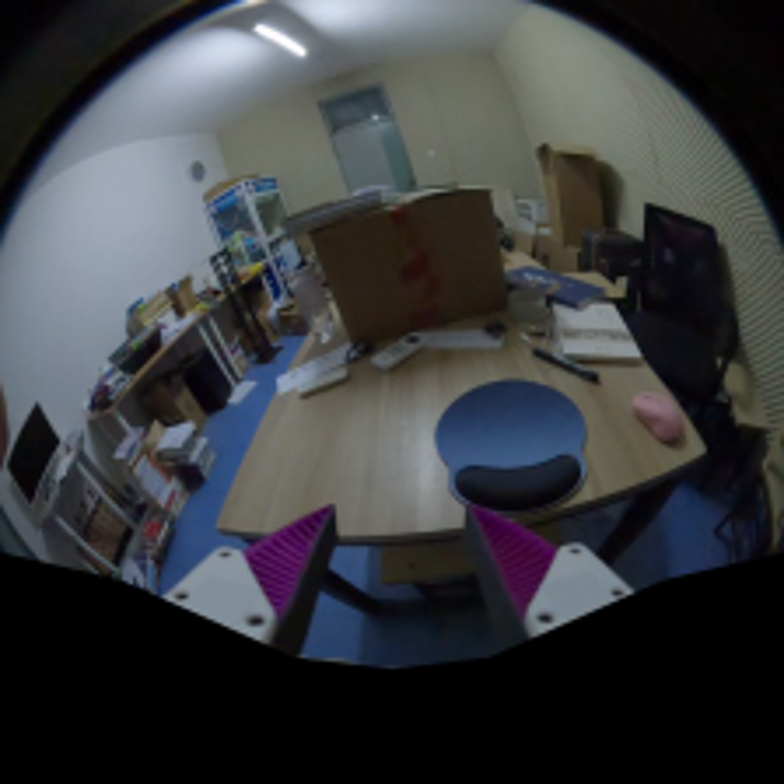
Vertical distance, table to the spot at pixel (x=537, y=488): 2.9 centimeters
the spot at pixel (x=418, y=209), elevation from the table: 28.8 centimeters
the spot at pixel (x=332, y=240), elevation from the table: 27.5 centimeters
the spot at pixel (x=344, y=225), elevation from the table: 29.9 centimeters
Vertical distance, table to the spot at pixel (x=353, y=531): 0.0 centimeters
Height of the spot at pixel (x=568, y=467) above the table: 2.3 centimeters
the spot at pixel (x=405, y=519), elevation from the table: 0.0 centimeters
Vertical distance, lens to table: 34.5 centimeters
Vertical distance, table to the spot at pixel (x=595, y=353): 1.6 centimeters
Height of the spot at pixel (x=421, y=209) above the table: 28.7 centimeters
